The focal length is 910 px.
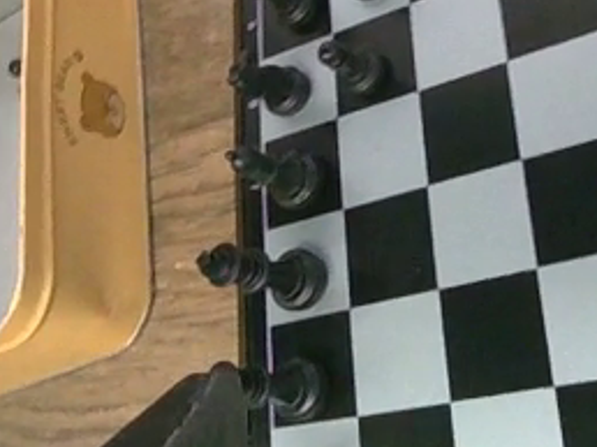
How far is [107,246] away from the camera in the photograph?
0.351m

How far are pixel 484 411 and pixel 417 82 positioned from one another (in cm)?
10.2

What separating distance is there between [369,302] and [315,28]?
0.100 metres

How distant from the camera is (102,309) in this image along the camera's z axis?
0.345 m

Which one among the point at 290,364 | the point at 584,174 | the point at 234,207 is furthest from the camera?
the point at 234,207

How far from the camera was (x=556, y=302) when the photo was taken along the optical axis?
0.240 metres

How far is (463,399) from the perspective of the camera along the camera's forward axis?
0.253 m

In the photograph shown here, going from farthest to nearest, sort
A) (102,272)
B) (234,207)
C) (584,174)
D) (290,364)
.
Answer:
(102,272), (234,207), (290,364), (584,174)

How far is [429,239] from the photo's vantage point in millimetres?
269

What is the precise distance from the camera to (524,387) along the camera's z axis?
0.794ft

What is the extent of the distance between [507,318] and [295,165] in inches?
3.38

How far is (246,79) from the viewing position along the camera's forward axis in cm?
30.5

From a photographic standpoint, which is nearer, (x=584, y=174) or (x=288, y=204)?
(x=584, y=174)

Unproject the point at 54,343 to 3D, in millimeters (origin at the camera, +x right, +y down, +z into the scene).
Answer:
(-85, 41, 343)

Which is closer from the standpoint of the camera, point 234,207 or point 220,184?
point 234,207

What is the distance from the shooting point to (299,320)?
0.294 meters

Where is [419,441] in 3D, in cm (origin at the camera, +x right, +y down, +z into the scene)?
(3.5, 6.0, 26.0)

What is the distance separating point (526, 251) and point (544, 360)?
30 mm

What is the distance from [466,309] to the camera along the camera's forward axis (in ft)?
0.843

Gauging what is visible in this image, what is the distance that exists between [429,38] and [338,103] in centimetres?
3.9

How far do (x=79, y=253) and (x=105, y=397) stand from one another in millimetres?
62

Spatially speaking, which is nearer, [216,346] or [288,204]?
[288,204]

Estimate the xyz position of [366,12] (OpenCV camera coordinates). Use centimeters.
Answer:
(2.3, -7.1, 30.1)
